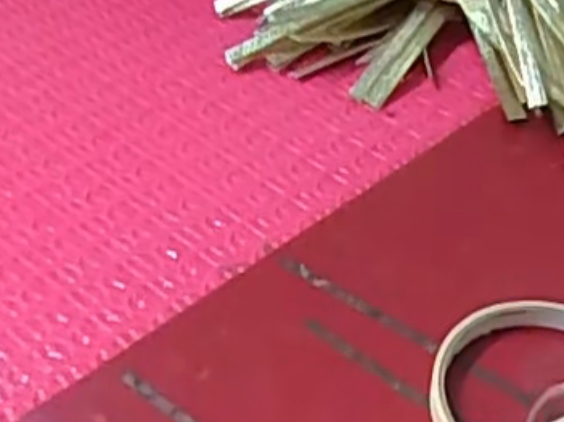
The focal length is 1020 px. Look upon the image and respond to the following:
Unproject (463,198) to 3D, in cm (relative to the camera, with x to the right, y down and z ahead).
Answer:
(8.2, -0.5, 46.1)

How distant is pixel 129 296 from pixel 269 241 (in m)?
0.065

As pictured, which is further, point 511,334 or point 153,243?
point 153,243

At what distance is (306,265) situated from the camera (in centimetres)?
42.6

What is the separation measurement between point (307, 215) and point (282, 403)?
125 mm

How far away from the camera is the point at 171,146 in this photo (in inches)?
20.56

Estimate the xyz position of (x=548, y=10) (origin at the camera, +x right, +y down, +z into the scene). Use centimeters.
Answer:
(14.4, -10.9, 53.5)

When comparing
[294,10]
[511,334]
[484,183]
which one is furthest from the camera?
[294,10]

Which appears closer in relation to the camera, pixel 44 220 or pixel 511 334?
pixel 511 334

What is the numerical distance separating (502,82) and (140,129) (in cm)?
18.7

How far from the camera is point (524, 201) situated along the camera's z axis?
0.459 metres

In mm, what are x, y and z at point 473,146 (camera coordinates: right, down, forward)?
(93, -31, 493)

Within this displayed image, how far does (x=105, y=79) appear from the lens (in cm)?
56.9

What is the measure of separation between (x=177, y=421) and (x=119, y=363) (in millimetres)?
31

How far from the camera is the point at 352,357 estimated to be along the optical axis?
0.393 meters

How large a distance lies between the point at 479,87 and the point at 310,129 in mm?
107

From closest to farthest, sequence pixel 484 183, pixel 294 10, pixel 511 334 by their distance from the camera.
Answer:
pixel 511 334
pixel 484 183
pixel 294 10

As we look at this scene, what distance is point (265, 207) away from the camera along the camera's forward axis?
19.19 inches

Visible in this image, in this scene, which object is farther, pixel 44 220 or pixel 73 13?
pixel 73 13

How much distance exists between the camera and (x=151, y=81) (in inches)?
22.32

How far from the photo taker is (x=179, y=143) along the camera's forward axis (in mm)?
524

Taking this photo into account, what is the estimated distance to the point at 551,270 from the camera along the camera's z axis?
0.417m
